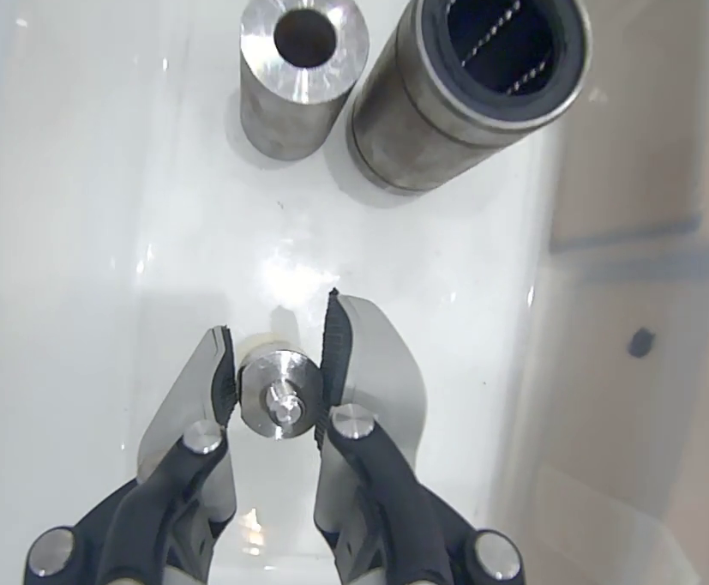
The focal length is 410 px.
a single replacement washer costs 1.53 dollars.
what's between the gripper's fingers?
a small stepped metal part
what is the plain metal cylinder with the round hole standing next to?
it's next to a wider metal cylinder with a dark lining and rows of little balls inside.
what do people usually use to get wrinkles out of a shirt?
an iron
Work out how much farther point (514, 296) lies from the camera than point (25, 481) does. Give it in cm.
5.6
What depth would a depth sensor at the camera report for the steel sleeve at pixel (304, 67) (cm)?
13.4
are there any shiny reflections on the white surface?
yes, there are bright glare spots on the glossy white surface.
Find the depth of the small stepped metal pin at pixel (281, 407). Give it in cm.
10.7
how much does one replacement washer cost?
one replacement washer costs 1.53 dollars.
